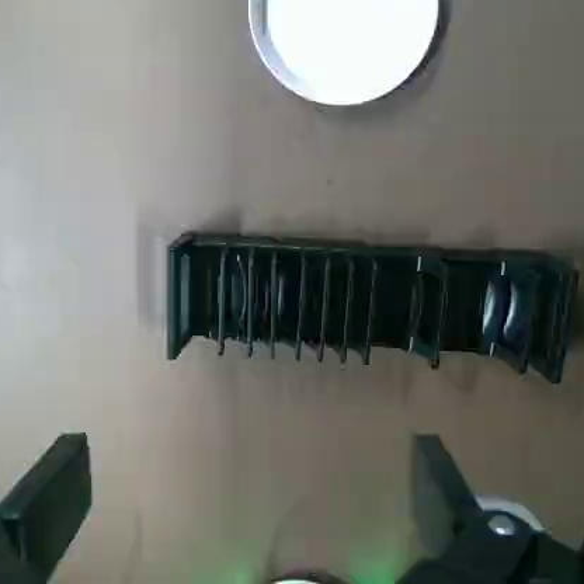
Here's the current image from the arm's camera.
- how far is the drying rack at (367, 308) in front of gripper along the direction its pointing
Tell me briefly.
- Something like 0.411 meters.
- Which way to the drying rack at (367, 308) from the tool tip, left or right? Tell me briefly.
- Hmm, right.
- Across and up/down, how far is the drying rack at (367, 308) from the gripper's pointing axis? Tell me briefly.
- Move 0.094 meters to the right and 0.055 meters down.
